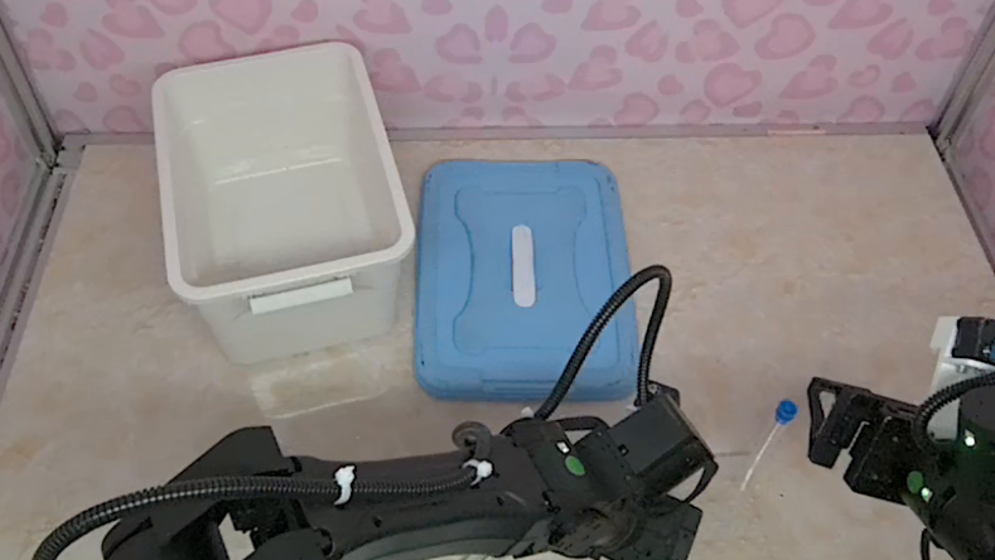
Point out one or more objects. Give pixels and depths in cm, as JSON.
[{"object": "white plastic storage bin", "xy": [283, 210], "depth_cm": 115.4}]
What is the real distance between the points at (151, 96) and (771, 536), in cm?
78.0
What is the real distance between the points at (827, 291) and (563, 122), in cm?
39.6
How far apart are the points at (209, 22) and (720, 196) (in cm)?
66.2
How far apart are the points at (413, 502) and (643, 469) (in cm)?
20.4
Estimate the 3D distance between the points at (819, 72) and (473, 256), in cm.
50.9
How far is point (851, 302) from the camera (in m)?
1.069
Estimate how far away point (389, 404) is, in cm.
99.3
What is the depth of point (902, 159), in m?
1.217
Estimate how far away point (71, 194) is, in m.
1.192
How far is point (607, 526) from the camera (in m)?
0.635
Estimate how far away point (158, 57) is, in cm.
116.4
